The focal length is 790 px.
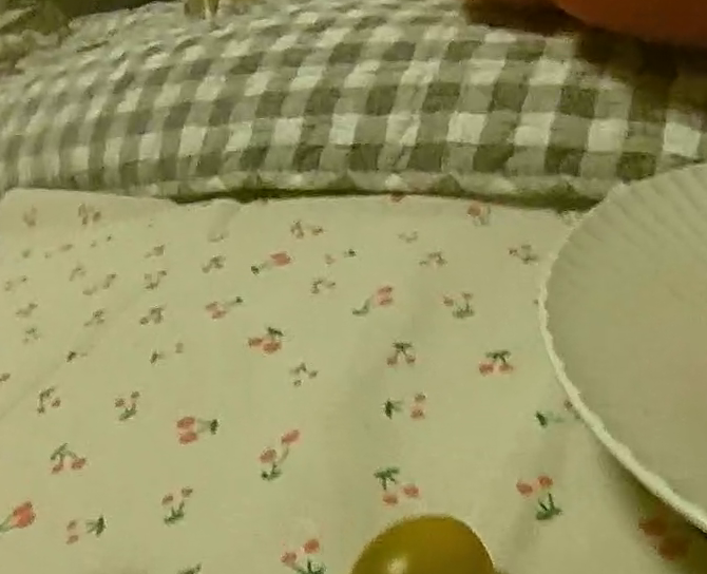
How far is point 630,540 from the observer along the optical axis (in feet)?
0.554

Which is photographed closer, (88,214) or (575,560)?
(575,560)

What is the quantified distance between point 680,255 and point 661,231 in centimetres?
1.1

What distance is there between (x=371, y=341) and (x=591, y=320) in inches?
3.36

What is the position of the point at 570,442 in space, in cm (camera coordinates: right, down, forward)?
(5.7, 4.1, 20.1)

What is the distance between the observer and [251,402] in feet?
0.822

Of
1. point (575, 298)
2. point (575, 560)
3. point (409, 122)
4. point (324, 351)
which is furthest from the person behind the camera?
point (409, 122)

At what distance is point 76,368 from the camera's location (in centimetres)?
29.9

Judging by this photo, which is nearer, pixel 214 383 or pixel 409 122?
pixel 214 383

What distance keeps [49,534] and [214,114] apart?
0.256 metres

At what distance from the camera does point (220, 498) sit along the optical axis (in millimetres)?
213

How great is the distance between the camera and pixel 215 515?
208 millimetres

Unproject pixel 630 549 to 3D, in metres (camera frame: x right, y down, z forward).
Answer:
(0.064, 0.059, 0.166)

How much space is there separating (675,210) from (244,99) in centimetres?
24.4

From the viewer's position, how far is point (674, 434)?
15.8 cm

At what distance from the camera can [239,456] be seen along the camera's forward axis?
22.7 centimetres

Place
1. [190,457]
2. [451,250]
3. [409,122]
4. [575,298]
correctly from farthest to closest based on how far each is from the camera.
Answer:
[409,122], [451,250], [190,457], [575,298]

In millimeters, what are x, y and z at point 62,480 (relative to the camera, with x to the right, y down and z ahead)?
(-96, 59, 239)

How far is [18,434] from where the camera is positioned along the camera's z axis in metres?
0.269

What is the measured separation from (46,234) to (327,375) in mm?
263

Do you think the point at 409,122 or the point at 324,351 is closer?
the point at 324,351

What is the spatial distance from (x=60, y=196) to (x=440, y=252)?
0.263 meters

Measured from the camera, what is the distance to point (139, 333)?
310 millimetres
